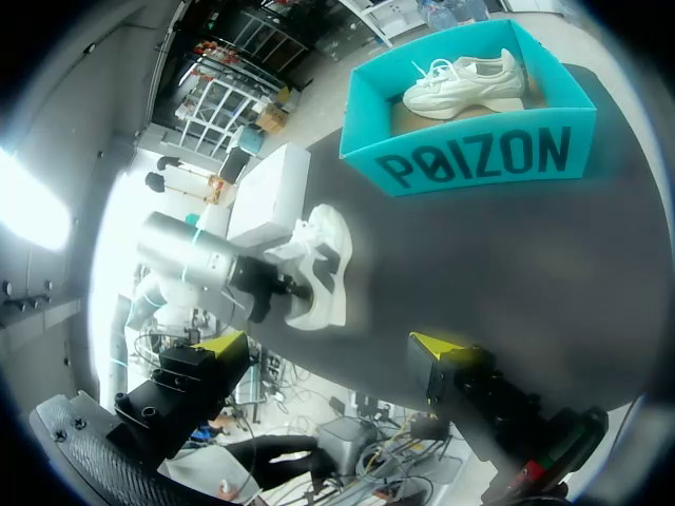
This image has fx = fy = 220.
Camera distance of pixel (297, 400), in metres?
1.551m from the camera.
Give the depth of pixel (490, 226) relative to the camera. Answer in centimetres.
That's 28.9cm.
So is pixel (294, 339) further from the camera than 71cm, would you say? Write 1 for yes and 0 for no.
0
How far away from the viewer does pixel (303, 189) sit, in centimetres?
About 67.0cm.
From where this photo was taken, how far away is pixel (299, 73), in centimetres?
Approximately 321.0cm.
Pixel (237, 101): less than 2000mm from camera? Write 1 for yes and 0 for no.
0
